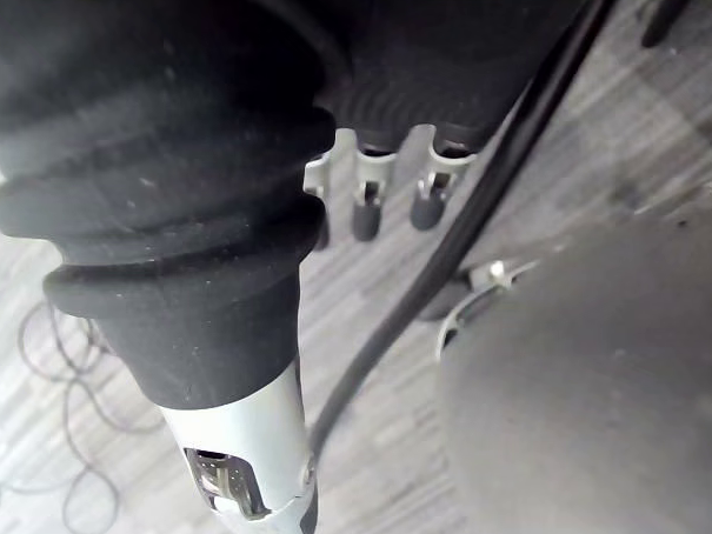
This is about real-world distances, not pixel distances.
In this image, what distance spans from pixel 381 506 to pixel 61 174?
696 millimetres

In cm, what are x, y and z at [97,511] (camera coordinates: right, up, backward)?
(-53.6, -50.6, -68.5)

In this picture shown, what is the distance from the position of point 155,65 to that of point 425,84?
0.057 m

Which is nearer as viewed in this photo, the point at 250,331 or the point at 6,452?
the point at 250,331

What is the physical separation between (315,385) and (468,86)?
2.001ft

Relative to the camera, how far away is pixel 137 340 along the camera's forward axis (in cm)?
5.7

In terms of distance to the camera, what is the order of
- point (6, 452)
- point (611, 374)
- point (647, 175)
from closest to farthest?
point (611, 374), point (647, 175), point (6, 452)

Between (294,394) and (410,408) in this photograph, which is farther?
(410,408)

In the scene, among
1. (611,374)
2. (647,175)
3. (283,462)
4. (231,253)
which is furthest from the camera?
(647,175)

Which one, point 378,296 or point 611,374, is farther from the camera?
point 378,296

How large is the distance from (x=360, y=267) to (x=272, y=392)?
559 mm

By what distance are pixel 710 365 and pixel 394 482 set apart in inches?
24.22

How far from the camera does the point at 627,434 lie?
0.282 ft

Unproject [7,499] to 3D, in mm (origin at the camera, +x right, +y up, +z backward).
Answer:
(-789, -526, -730)

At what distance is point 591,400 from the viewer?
0.558 feet

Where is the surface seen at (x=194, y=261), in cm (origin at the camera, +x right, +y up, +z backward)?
(-2.4, 0.1, -5.2)

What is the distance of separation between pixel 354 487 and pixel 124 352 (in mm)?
658

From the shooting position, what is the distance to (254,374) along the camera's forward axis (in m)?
0.066

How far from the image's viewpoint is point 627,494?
77mm

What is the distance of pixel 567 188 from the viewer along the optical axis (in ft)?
1.867

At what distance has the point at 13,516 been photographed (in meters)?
0.723

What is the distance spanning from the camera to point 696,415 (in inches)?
3.06

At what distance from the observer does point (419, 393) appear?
59.8cm
